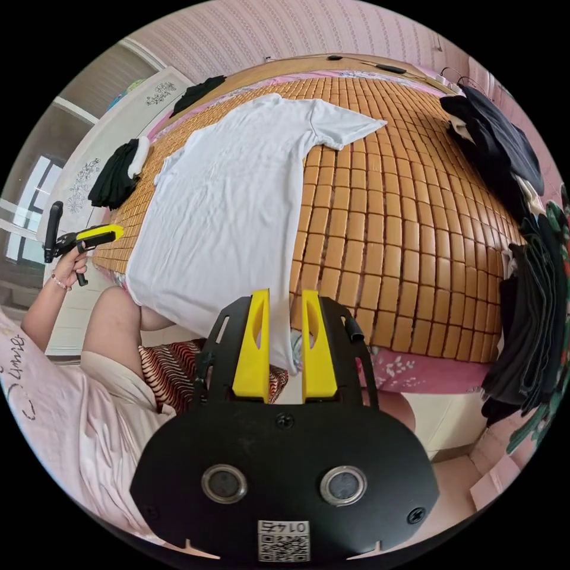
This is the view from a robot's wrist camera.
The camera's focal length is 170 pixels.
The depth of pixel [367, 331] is 14.7 centimeters.
